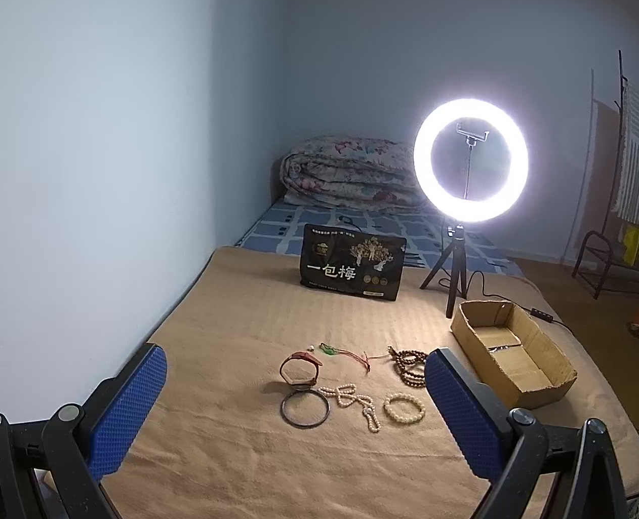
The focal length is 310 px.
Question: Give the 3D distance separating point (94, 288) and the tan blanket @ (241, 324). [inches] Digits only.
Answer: 11.3

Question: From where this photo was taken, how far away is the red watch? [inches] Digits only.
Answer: 19.2

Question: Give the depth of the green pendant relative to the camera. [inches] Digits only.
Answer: 20.9

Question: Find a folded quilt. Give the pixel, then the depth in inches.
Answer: (350, 170), 53.9in

